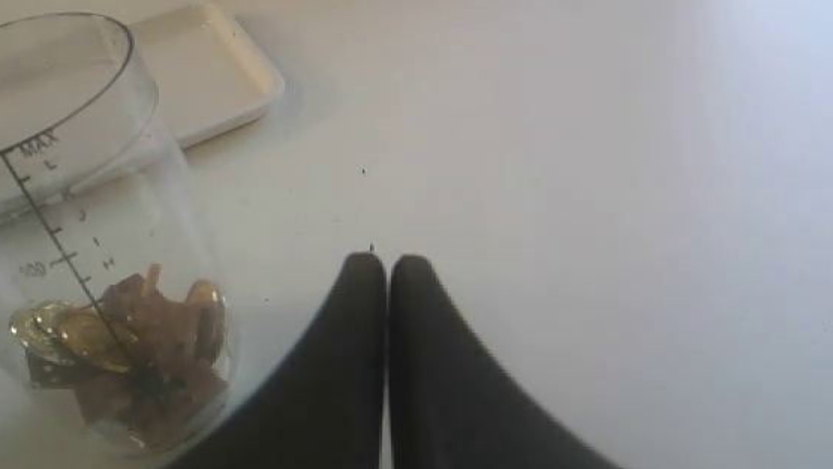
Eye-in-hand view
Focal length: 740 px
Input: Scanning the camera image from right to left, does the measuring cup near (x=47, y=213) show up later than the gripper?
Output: yes
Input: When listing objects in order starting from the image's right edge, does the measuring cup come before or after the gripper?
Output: after
